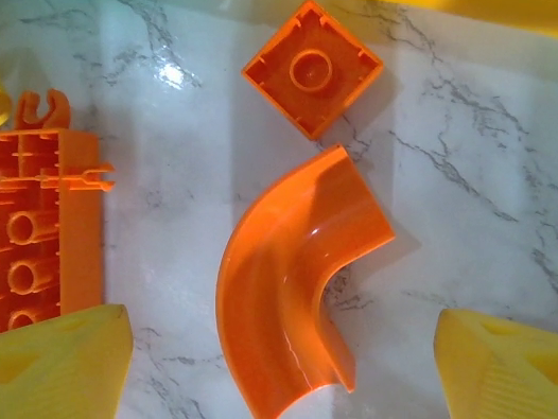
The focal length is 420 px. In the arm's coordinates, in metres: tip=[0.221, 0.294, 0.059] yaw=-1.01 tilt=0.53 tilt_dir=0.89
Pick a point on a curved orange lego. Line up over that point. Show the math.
Curved orange lego: pixel (286, 281)
Spot straight below the gripper: (303, 296)
Gap right in the image ≈ -0.007 m
Gap up in the image ≈ 0.002 m
Image right, in the arm's axes = (cos(yaw), sin(yaw)) = (cos(-1.01), sin(-1.01)) = (0.532, -0.847)
Image up, in the arm's axes = (-sin(yaw), cos(yaw)) = (0.847, 0.532)
Move = gap right × image right + gap up × image up = -0.007 × (0.532, -0.847) + 0.002 × (0.847, 0.532) = (-0.002, 0.007) m
Goal = tip + move = (0.221, 0.294) + (-0.002, 0.007) = (0.219, 0.301) m
Length of the move = √((-0.002)² + 0.007²) = 0.007 m
Lined up to begin with (within 0.02 m)? 0.007 < 0.02, so yes
